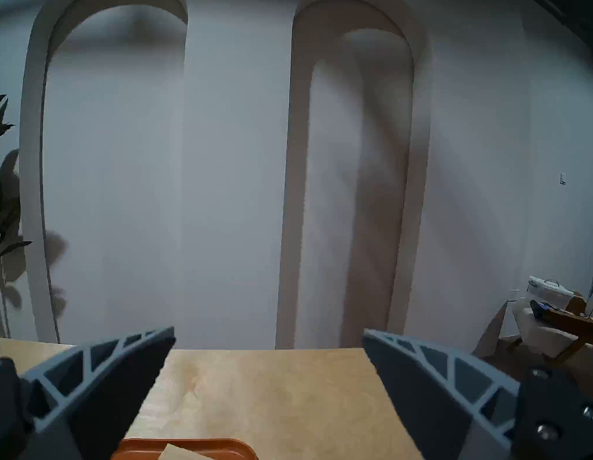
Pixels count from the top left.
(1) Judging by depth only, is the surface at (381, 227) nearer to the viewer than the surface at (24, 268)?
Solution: nope
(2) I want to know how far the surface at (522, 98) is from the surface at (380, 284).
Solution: 1.63 metres
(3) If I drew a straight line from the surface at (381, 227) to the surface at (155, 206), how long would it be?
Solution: 1.36 metres
